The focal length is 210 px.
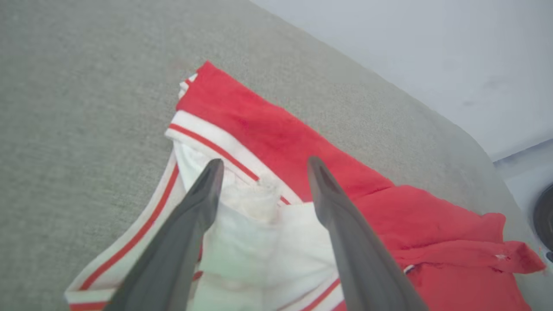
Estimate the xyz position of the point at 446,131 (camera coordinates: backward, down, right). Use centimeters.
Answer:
(-42.5, -3.1, 35.2)

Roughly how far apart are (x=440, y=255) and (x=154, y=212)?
10.00 inches

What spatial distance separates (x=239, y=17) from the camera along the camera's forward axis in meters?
0.281

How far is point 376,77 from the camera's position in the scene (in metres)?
0.408

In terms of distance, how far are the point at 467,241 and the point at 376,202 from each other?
0.127 metres

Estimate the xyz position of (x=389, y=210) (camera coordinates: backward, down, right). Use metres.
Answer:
(-0.195, 0.059, 0.106)

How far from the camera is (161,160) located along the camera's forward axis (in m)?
0.137

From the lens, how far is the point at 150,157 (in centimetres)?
13.5

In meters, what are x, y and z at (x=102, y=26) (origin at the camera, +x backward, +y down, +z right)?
(-0.169, -0.100, -0.142)

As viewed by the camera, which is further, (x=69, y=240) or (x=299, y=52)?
(x=299, y=52)

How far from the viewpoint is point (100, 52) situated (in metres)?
0.155

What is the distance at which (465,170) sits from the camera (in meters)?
0.359

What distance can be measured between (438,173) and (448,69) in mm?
503

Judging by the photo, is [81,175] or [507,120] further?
[507,120]

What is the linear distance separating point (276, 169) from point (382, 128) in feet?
0.635

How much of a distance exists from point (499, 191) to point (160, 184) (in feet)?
1.969

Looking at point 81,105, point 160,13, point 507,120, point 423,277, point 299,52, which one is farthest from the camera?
point 507,120

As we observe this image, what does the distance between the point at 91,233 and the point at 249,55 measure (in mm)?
209

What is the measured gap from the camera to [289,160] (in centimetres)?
17.5

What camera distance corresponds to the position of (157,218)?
0.119 metres

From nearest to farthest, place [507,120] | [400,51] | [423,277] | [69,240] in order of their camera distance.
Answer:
[69,240], [423,277], [400,51], [507,120]

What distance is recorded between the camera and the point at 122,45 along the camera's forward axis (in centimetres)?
16.7

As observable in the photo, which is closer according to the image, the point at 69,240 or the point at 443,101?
the point at 69,240
